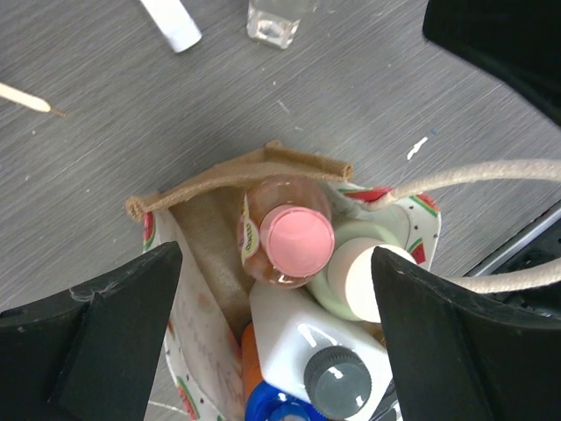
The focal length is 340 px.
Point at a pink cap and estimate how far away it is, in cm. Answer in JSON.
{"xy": [296, 237], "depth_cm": 15.0}
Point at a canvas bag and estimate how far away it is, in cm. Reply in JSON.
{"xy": [211, 306], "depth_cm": 32.7}
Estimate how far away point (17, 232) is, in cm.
31.6
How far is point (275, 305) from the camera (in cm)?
23.0
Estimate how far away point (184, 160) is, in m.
0.335
